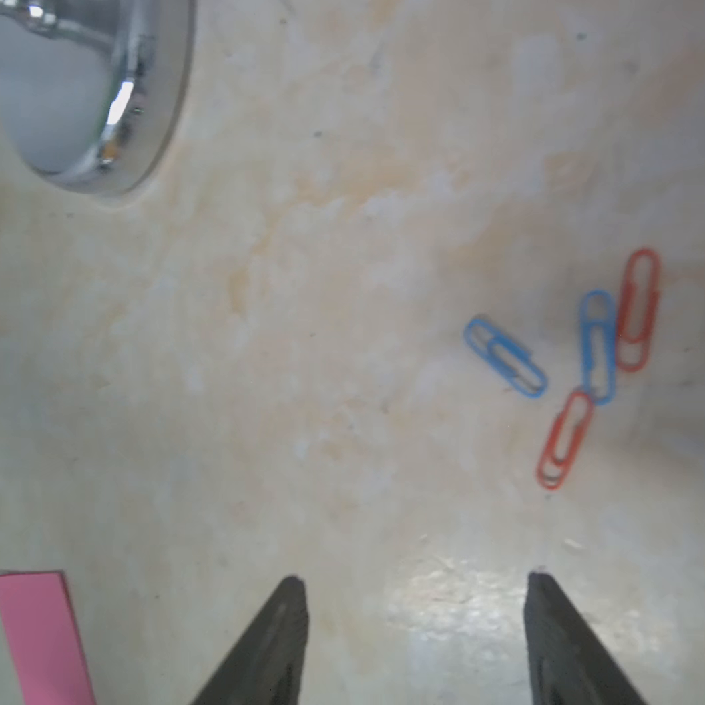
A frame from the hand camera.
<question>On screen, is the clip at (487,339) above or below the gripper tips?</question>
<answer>above</answer>
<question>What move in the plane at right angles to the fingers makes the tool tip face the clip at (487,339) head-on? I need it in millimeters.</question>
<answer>19 mm to the right and 27 mm up</answer>
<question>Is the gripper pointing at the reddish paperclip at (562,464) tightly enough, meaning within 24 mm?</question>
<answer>no</answer>
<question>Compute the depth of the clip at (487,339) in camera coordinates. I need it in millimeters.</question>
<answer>130 mm</answer>
